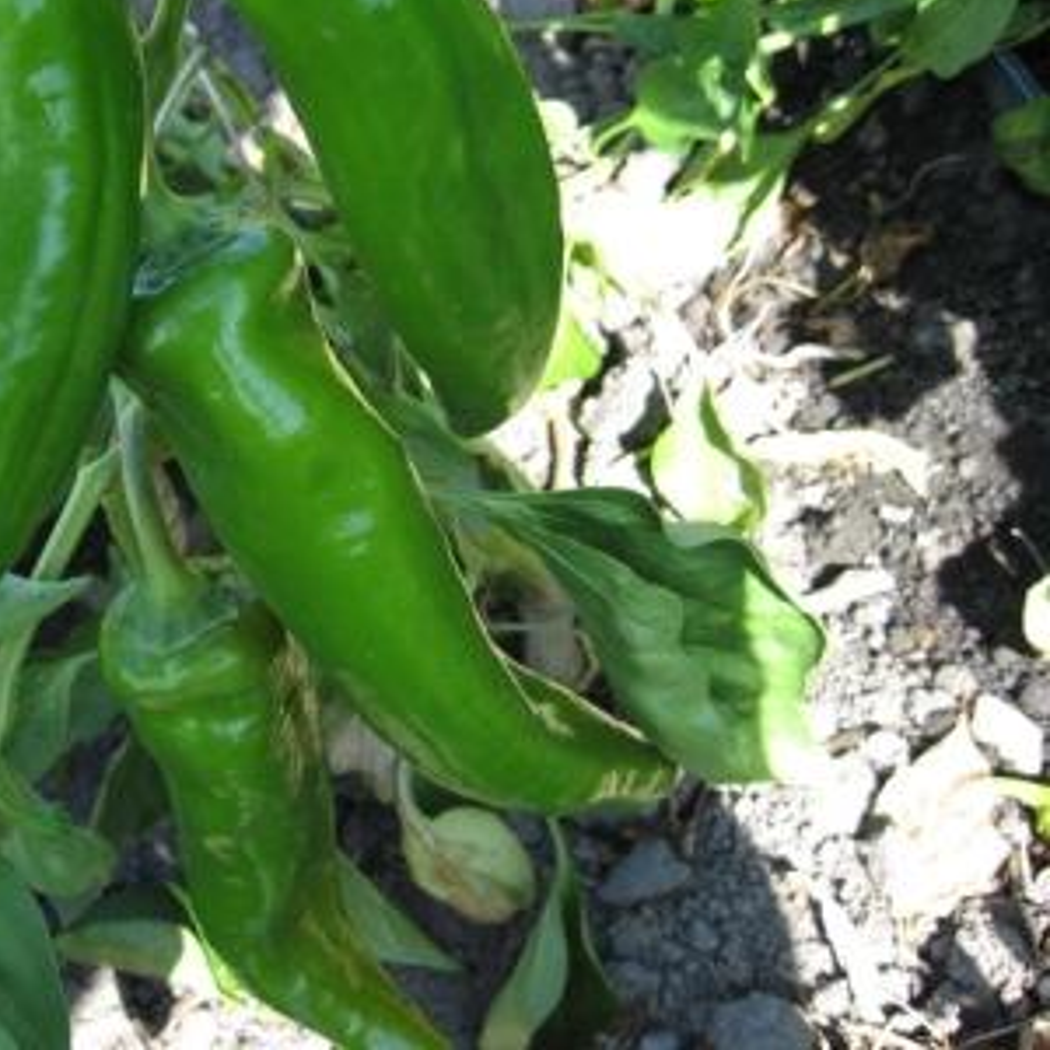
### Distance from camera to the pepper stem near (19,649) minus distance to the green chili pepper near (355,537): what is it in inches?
4.9 inches

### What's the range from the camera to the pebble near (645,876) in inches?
35.4 inches

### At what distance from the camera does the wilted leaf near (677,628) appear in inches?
29.4 inches

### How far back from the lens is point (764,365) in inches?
38.4 inches

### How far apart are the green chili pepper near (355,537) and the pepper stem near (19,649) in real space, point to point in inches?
5.8 inches

